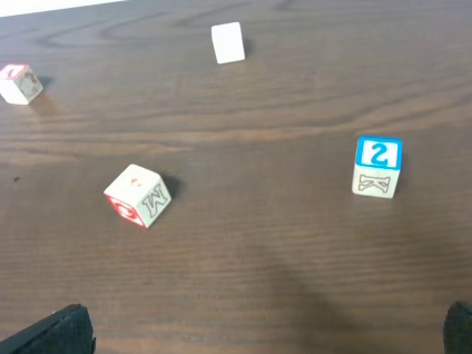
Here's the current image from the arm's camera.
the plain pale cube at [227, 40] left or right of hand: left
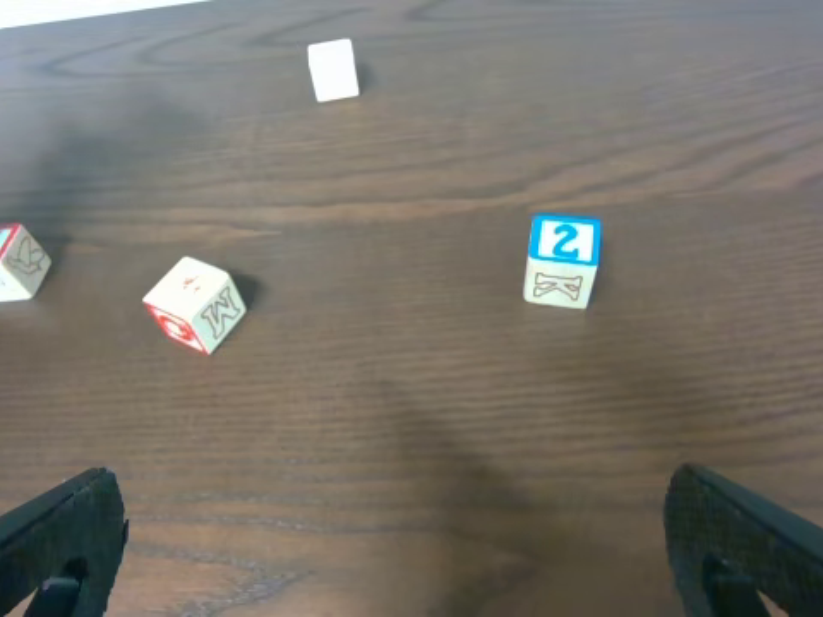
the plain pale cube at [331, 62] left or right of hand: left
